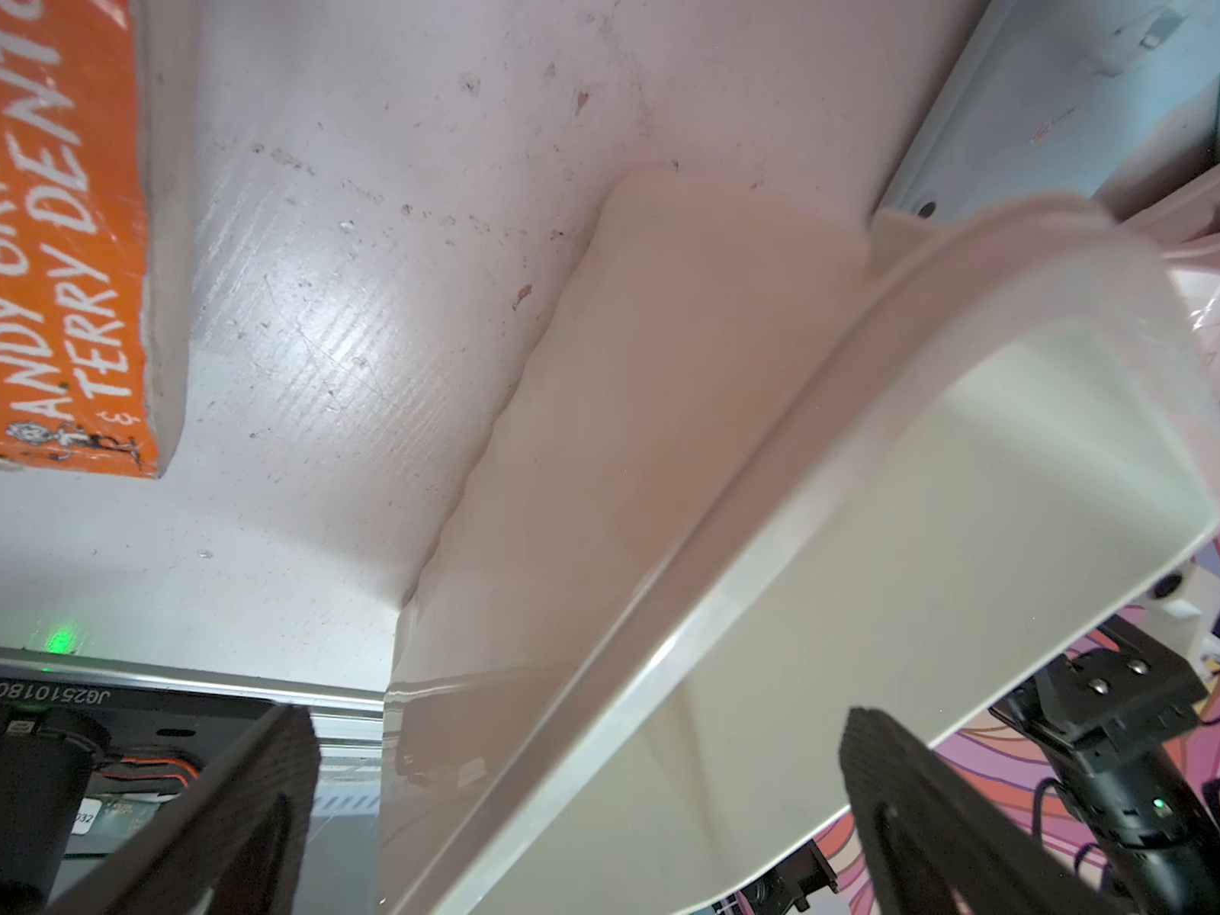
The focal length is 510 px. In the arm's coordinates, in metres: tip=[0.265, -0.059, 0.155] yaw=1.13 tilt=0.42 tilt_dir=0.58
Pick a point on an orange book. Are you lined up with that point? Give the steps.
Orange book: pixel (30, 100)
Spot straight below the gripper: (606, 738)
Offset right in the picture ≈ -0.068 m
Offset up in the picture ≈ 0.087 m
Picture right, in the arm's axes = (cos(yaw), sin(yaw)) = (cos(1.13), sin(1.13)) = (0.427, 0.904)
Picture up, in the arm's axes = (-sin(yaw), cos(yaw)) = (-0.904, 0.427)
Move = offset right · picture right + offset up · picture up = -0.068 · (0.427, 0.904) + 0.087 · (-0.904, 0.427) = (-0.108, -0.024) m
New position = tip + move = (0.265, -0.059) + (-0.108, -0.024) = (0.157, -0.083) m
Length of the move = √((-0.108)² + (-0.024)²) = 0.111 m
Lined up (within 0.02 m)? 0.111 ≥ 0.02, so no
